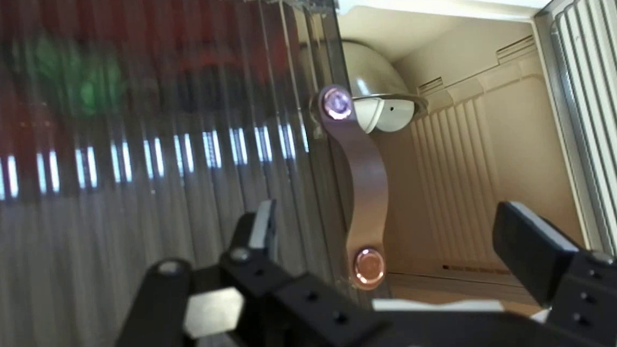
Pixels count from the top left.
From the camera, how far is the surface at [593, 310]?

8.8 centimeters from the camera.

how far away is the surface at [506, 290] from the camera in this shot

Estimated at 40.8 centimeters.

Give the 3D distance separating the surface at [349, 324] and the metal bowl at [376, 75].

Looks like 31.8 centimeters.

